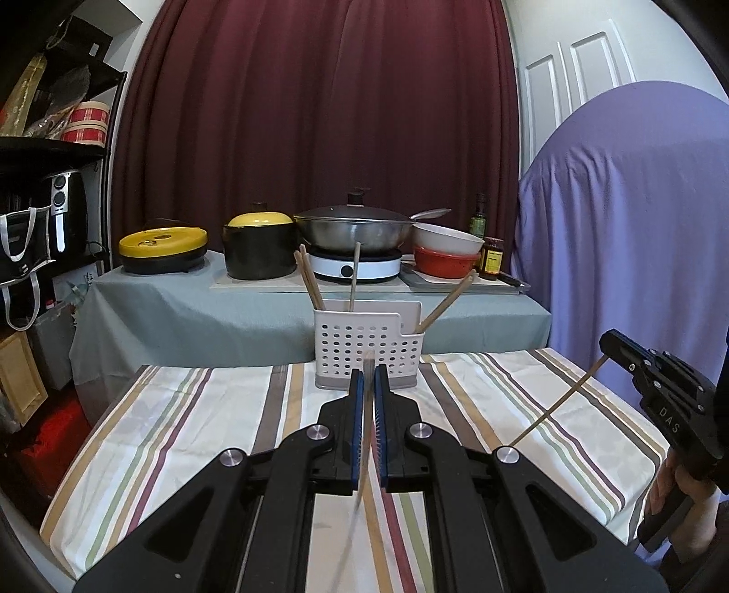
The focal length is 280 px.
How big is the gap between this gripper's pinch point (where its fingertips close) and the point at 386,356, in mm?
344

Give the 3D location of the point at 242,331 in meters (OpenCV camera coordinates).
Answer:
(-0.280, 0.056, 0.578)

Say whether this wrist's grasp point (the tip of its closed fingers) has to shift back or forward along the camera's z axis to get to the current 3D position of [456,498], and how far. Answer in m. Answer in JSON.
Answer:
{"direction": "back", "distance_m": 0.086}

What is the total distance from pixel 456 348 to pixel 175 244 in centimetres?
79.4

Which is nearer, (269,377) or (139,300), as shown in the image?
(269,377)

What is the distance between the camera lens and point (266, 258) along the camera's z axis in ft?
2.25

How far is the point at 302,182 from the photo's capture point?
3.353ft

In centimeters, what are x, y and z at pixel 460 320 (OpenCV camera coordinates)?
(22.8, 3.5, 66.2)

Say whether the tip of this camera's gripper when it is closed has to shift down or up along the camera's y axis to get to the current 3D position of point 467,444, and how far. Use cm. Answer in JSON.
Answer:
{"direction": "down", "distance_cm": 16.6}

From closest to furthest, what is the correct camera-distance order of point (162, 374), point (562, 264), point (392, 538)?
1. point (392, 538)
2. point (162, 374)
3. point (562, 264)

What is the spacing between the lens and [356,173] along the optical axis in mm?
1003

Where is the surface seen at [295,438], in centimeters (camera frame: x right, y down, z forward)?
(-1.9, 3.4, 6.5)

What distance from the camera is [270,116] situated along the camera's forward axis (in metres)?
0.86

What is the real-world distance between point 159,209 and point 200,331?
29.23 inches

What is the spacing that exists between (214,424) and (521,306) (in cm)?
79.4

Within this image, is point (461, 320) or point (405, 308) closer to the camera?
point (405, 308)

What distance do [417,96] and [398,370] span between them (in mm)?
1077

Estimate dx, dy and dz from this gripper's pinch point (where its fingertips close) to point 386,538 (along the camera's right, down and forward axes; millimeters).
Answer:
(19, 206, 86)

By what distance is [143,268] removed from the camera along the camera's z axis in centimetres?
56.1

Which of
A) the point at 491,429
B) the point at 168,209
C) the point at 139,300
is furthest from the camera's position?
the point at 168,209

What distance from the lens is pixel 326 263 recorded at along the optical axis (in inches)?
26.69

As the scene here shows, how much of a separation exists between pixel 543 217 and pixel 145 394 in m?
1.26

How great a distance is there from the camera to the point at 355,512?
0.811ft

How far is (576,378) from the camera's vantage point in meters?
0.50

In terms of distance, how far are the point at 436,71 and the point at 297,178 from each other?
77.8 cm

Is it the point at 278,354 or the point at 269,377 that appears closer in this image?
the point at 269,377

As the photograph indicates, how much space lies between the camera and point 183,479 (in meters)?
0.24
